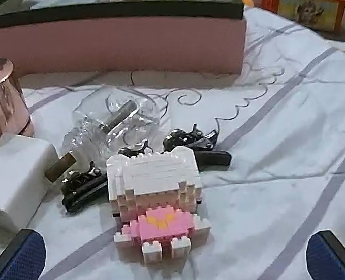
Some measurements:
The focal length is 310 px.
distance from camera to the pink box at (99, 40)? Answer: 23.5 centimeters
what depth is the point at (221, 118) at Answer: 20.0 centimeters
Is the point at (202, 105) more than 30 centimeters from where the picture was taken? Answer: Nope
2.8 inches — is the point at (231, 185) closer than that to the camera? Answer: Nope
